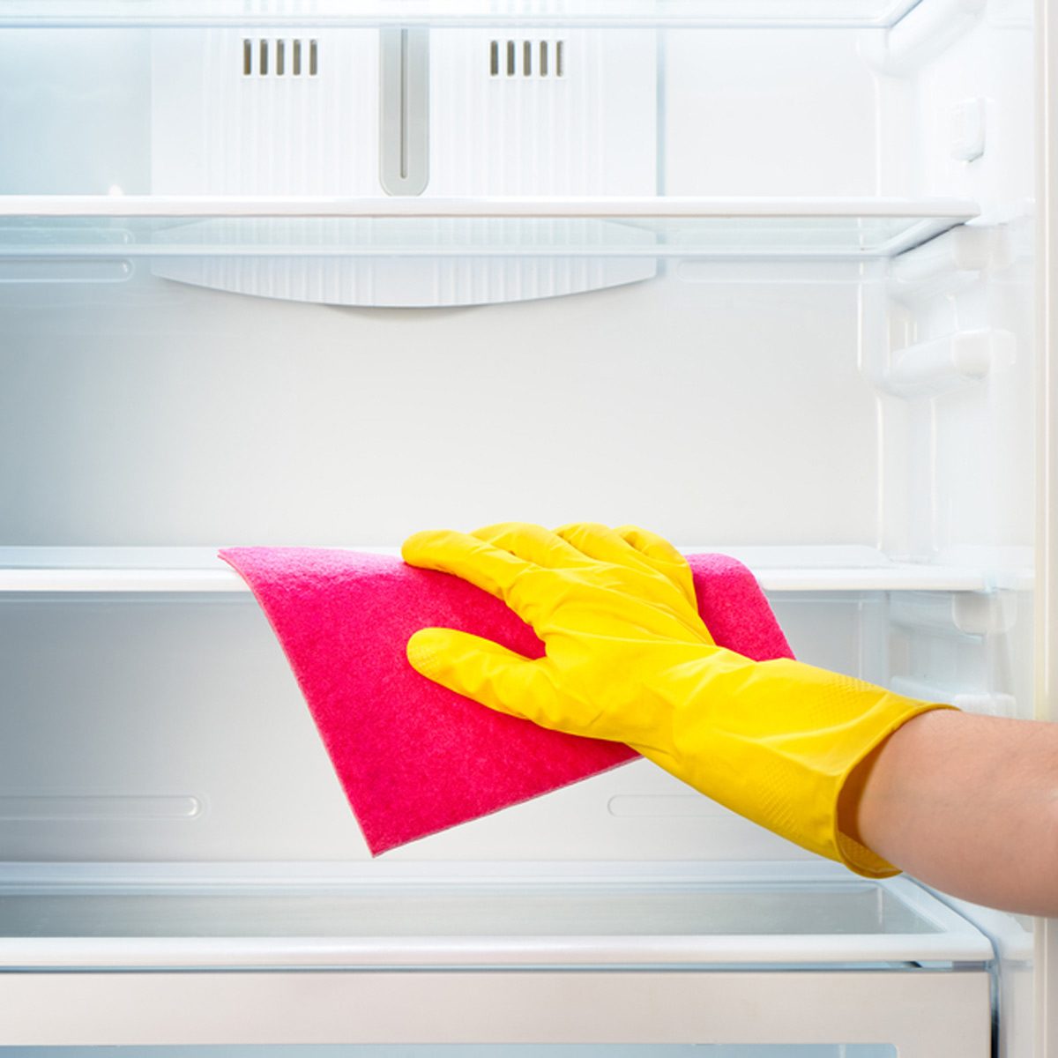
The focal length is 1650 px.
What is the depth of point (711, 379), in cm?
104.5
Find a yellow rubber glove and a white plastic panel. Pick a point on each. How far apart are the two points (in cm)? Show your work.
Yellow rubber glove: at (656, 675), depth ≈ 77.2 cm
White plastic panel: at (395, 132), depth ≈ 100.6 cm
Offset across the image ≈ 34.0 cm
Depth offset = 100.6 − 77.2 = 23.4 cm
Straight-line distance = √(offset across the image² + depth offset²) = √(34.0² + 23.4²) = 41.3 cm
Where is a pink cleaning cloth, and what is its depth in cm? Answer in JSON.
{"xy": [423, 720], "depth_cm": 81.1}
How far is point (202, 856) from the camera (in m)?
1.019
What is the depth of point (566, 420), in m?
1.042
